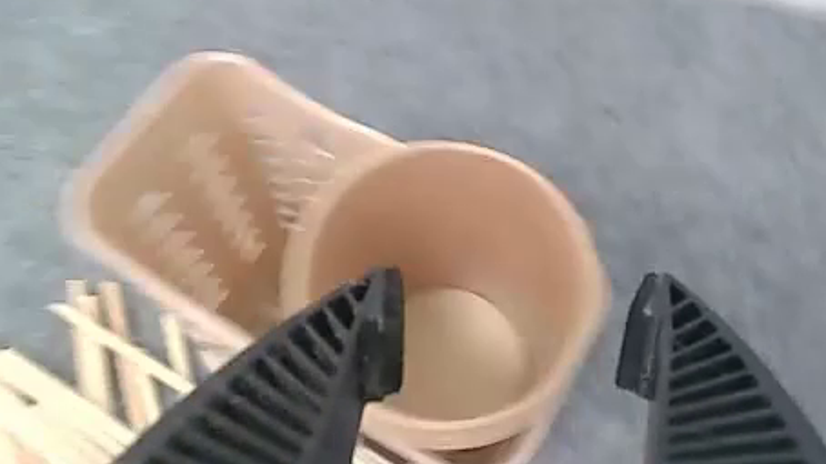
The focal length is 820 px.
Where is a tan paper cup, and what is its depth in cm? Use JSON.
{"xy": [493, 252], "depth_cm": 26.4}
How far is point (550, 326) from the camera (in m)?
0.265
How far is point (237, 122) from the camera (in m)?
0.285
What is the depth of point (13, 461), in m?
0.341
